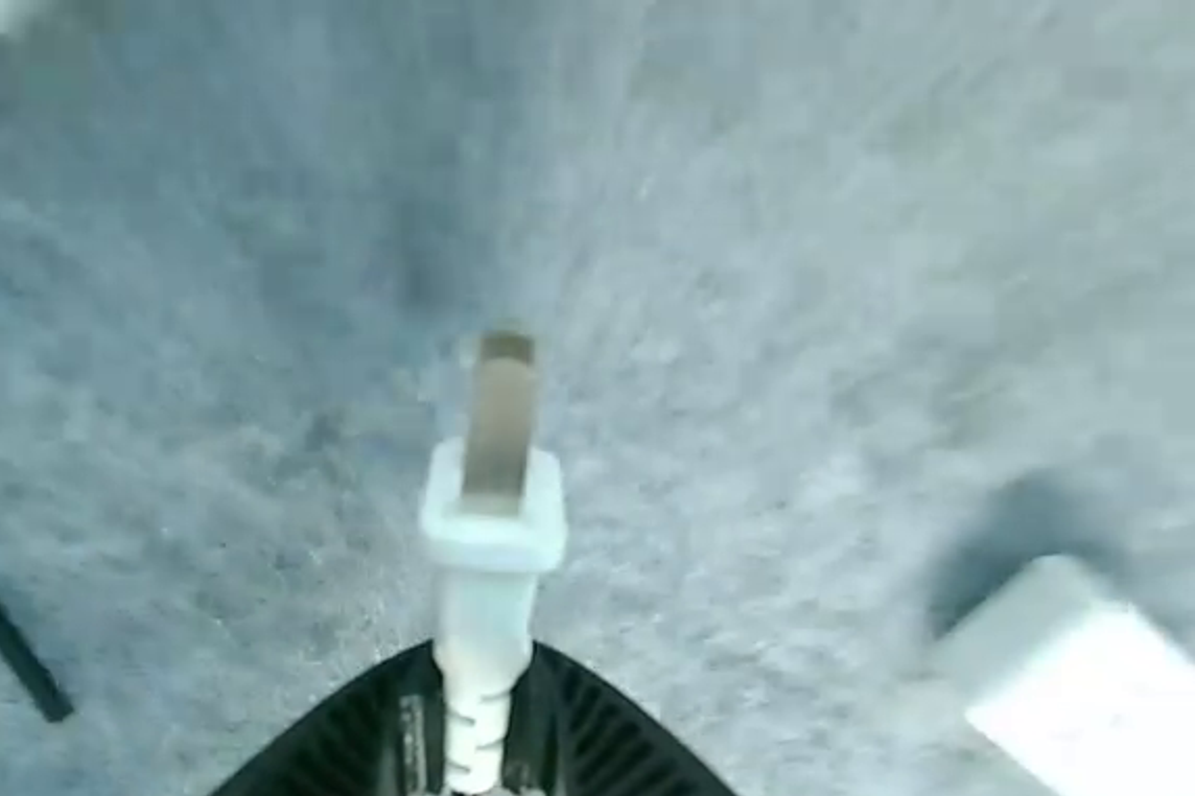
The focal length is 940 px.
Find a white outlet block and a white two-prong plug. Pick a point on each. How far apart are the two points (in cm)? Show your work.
White outlet block: at (1081, 692), depth ~ 16.6 cm
White two-prong plug: at (489, 525), depth ~ 9.9 cm
Gap across the image ~ 10.5 cm
Depth gap = 16.6 - 9.9 = 6.7 cm
Straight-line distance = sqrt(gap across the image**2 + depth gap**2) = sqrt(10.5**2 + 6.7**2) = 12.5 cm
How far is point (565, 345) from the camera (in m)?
0.152
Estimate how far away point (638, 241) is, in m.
0.145
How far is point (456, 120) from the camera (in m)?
0.136
